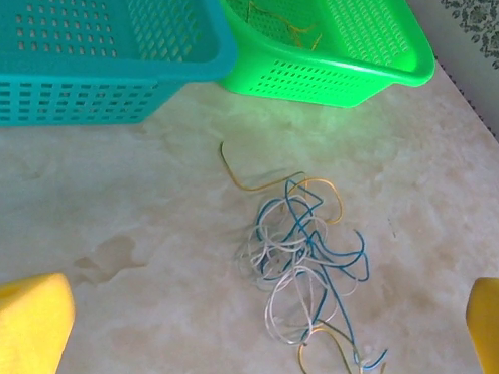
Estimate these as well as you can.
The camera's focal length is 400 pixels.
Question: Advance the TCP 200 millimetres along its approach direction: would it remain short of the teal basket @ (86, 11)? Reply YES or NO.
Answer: YES

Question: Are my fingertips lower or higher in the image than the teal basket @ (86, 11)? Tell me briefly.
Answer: In the image, the fingertips appear lower than the teal basket @ (86, 11).

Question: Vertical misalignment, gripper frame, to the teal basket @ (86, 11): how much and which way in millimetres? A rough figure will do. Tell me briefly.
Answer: Move 29 millimetres up.

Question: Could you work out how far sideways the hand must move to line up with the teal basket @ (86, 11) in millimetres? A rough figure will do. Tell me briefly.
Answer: 168 millimetres left.

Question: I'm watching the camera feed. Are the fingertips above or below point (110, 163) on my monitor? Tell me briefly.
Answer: In the photo, the fingertips are below point (110, 163).

